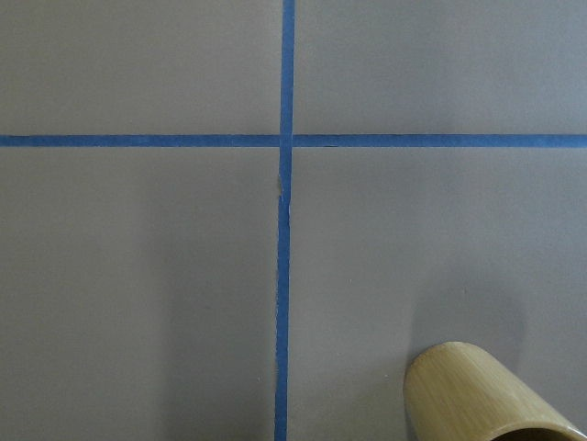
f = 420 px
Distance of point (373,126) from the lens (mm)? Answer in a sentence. Point (373,126) has a depth from the camera of 341 millimeters.
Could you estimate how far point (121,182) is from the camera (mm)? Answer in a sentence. From the lens, point (121,182) is about 356 millimeters away.
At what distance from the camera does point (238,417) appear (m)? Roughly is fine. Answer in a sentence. Relative to the camera, point (238,417) sits at a depth of 0.35 meters.
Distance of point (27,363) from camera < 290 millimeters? Nope
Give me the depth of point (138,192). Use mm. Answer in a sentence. The depth of point (138,192) is 355 millimeters.
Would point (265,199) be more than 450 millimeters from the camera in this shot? Nope
